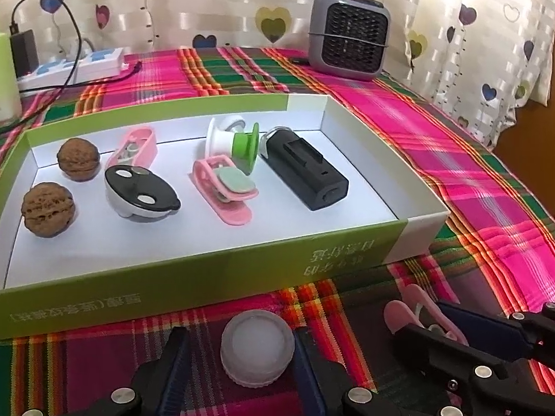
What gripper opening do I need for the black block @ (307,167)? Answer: 29 millimetres
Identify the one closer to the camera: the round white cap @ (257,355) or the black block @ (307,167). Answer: the round white cap
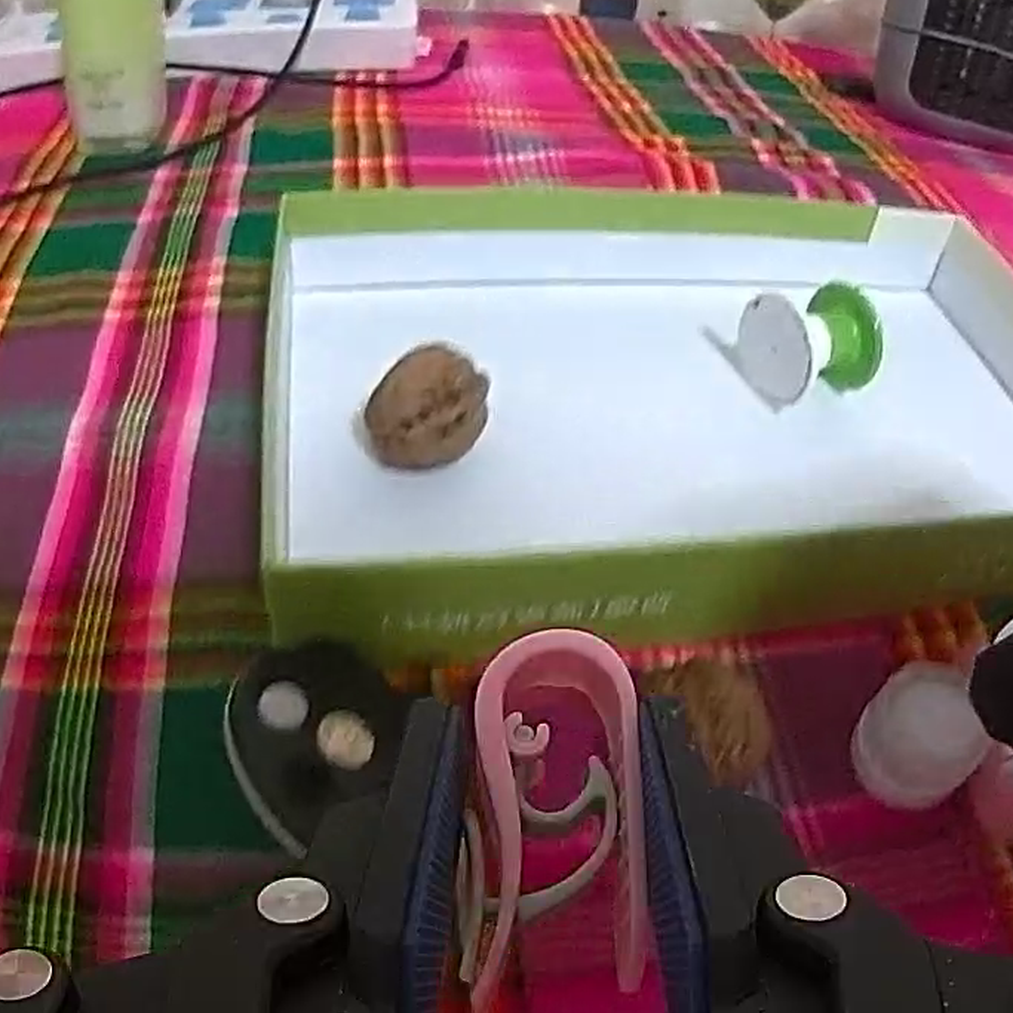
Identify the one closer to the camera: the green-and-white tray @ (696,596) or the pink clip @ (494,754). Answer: the pink clip
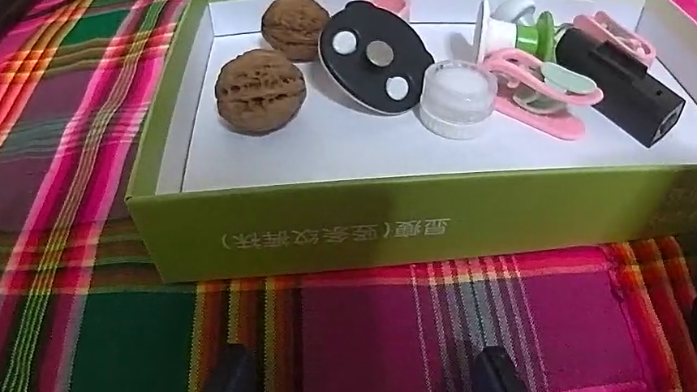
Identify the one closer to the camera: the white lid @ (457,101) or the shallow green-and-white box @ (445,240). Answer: the shallow green-and-white box
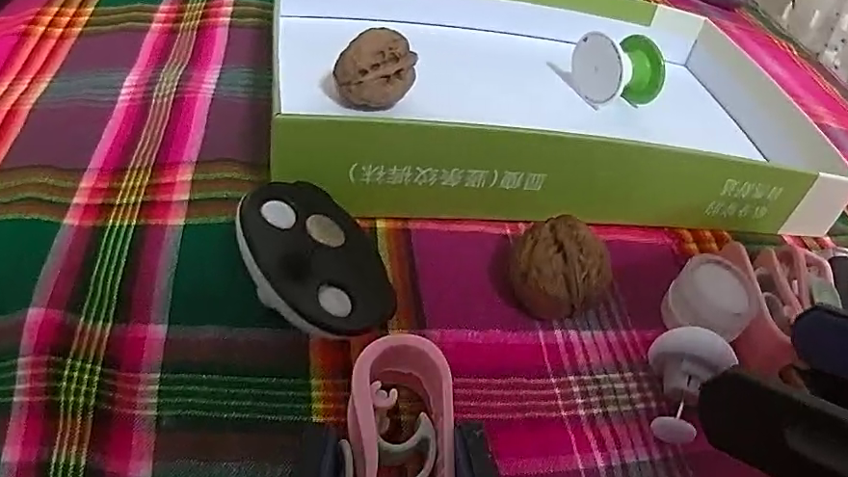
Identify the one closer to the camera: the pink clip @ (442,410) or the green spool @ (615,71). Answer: the pink clip
